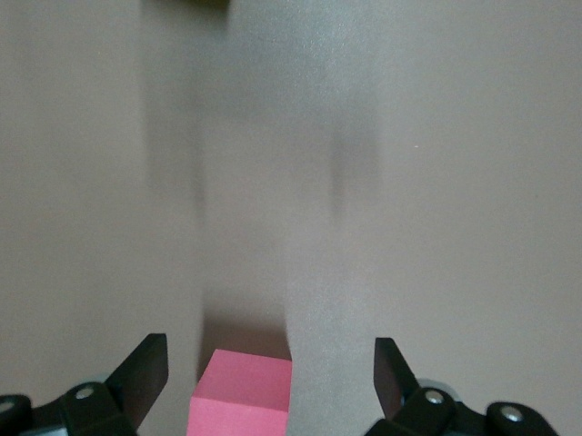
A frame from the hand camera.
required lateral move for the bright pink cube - left
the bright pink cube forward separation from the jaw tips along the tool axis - 5 cm
